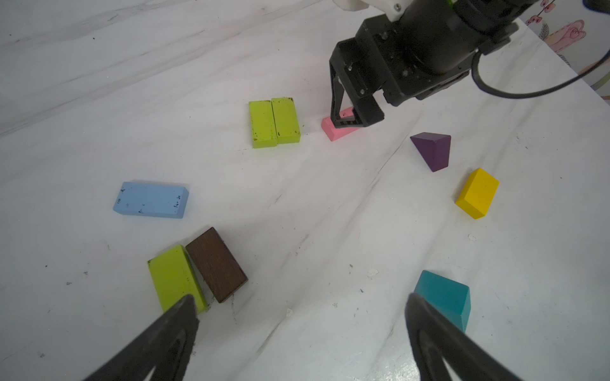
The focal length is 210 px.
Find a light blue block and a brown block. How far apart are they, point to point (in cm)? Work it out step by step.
Light blue block: at (155, 200), depth ≈ 21.6 cm
Brown block: at (223, 274), depth ≈ 19.7 cm
Offset in the image plane ≈ 9.8 cm
Depth offset = 21.6 - 19.7 = 1.9 cm
Distance = sqrt(offset in the image plane^2 + depth offset^2) = sqrt(9.8^2 + 1.9^2) = 10.0 cm
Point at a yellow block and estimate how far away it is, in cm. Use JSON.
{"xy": [479, 189], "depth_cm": 27.3}
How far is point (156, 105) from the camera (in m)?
0.28
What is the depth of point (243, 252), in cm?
22.1
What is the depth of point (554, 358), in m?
0.22
